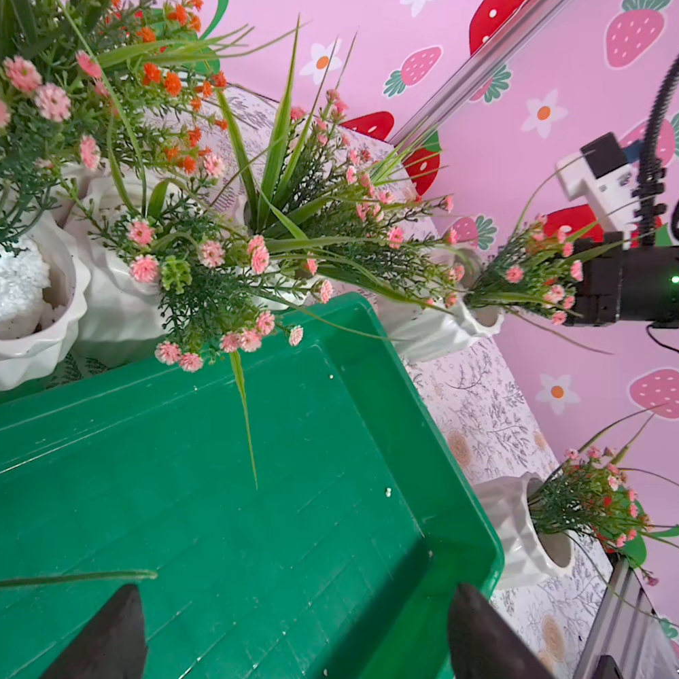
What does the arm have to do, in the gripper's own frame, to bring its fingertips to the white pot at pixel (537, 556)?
right: 0.194 meters, down: 0.234 meters and forward: 0.199 meters
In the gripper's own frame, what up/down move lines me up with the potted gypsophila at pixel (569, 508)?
down: 0.216 meters
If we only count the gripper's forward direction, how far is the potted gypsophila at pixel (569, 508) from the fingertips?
0.230 meters
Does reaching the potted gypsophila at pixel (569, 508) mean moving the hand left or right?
right
